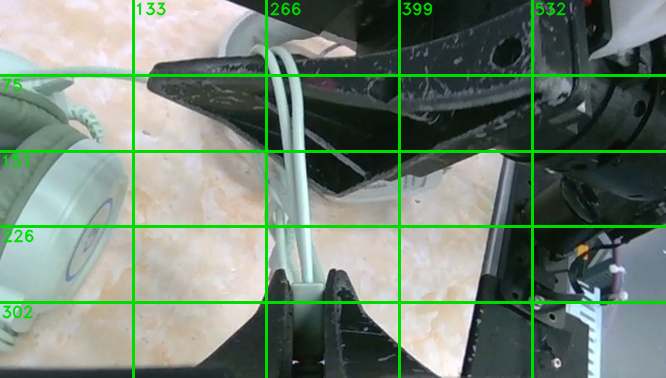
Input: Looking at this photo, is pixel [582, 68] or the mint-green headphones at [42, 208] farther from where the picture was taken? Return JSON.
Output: {"estimate": "mint-green headphones at [42, 208]"}
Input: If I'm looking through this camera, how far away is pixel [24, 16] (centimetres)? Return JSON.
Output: {"estimate_cm": 40.1}
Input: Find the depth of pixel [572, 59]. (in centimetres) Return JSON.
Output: {"estimate_cm": 12.7}
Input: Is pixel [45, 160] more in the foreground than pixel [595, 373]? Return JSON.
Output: {"estimate": true}
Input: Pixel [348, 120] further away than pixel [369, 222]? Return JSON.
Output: {"estimate": false}
